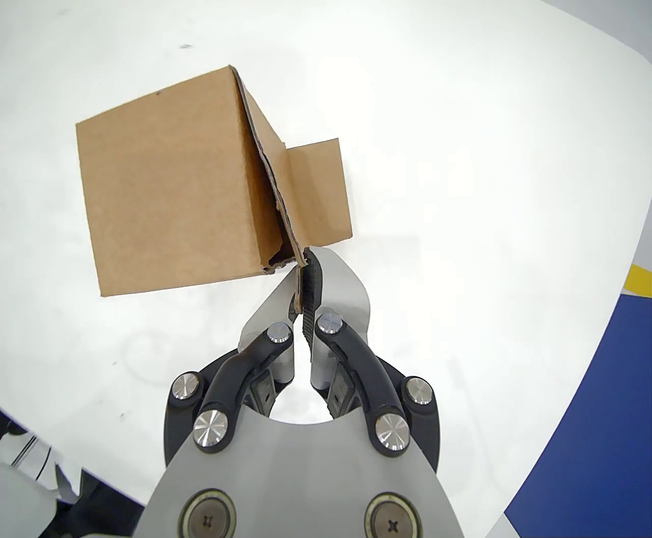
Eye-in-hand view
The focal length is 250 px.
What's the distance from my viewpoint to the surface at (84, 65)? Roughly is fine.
227 millimeters
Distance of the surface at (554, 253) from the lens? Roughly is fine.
190 millimeters
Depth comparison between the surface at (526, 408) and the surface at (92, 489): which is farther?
the surface at (92, 489)
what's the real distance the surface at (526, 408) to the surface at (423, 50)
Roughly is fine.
323 millimeters
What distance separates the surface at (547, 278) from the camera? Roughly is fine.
191 millimeters
